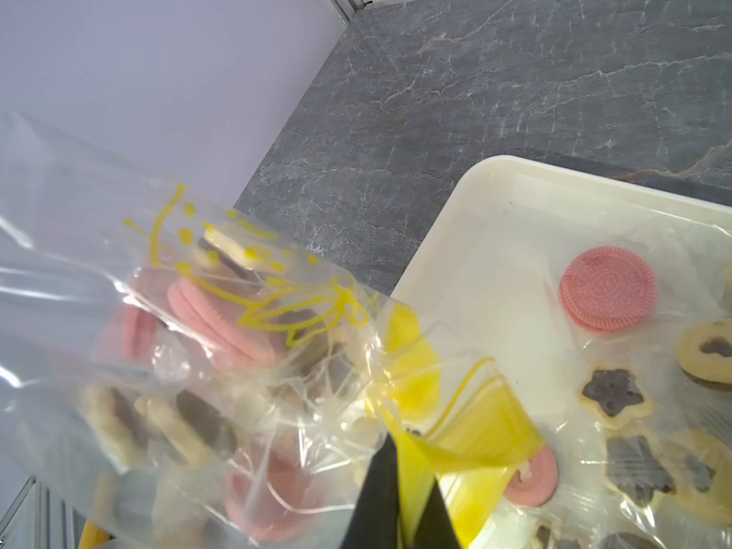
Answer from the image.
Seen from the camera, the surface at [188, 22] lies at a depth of 17.8 inches.
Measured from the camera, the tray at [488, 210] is 9.6 inches away.
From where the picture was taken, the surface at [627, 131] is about 8.2 inches away.
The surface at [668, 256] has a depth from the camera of 6.5 inches.
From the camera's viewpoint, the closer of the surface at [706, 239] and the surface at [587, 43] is the surface at [706, 239].
